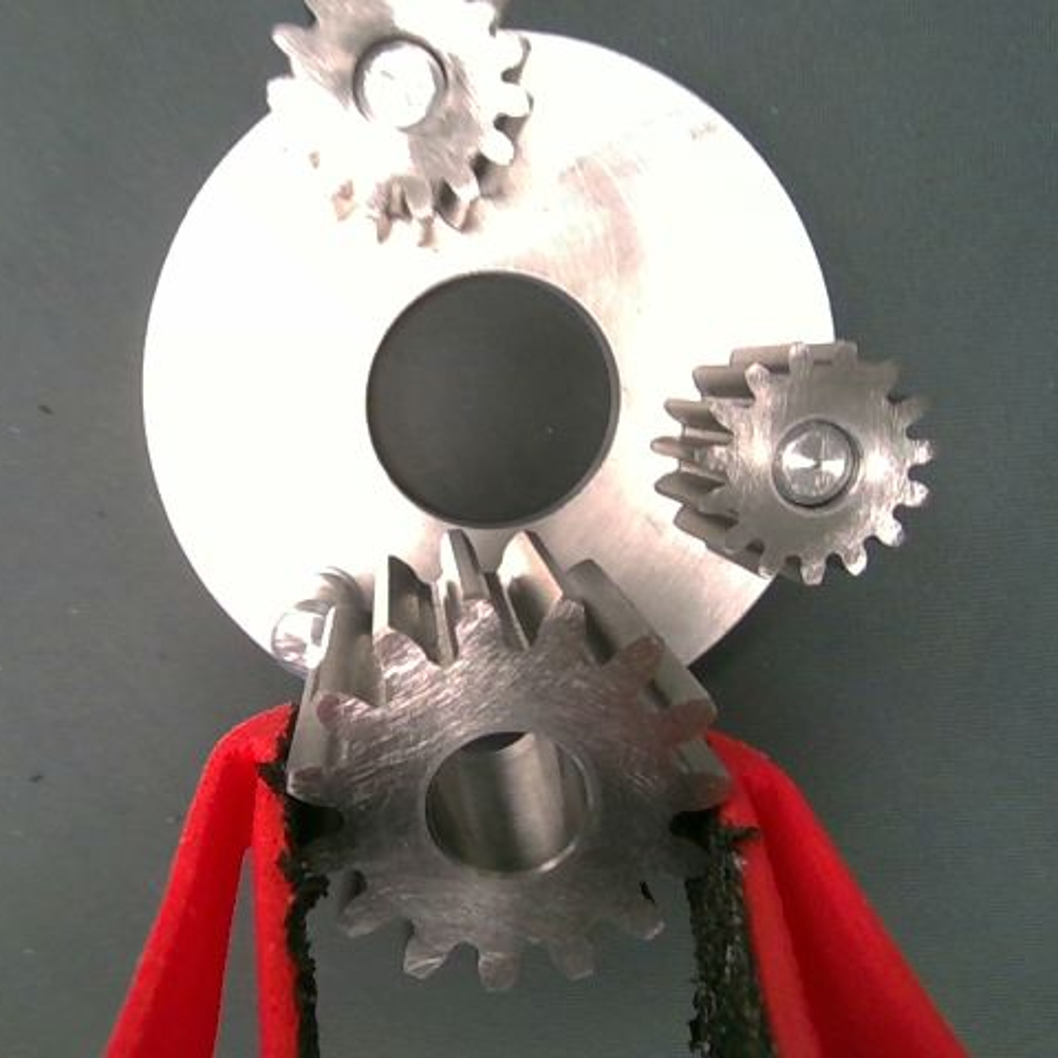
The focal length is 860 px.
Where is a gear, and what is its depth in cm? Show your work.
Pixel: (799, 452)
Opposite edges: (783, 347), (808, 582)
Size in the image = sqrt((808 - 783)^2 + (582 - 347)^2) = 236 px
Actual size ≈ 4.0 cm
Depth = focal length * actual size / size in the image = 860 * 4.0 / 236 = 14.6 cm
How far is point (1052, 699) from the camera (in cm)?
18.5
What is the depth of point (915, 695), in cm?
18.4
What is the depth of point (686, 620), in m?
0.17
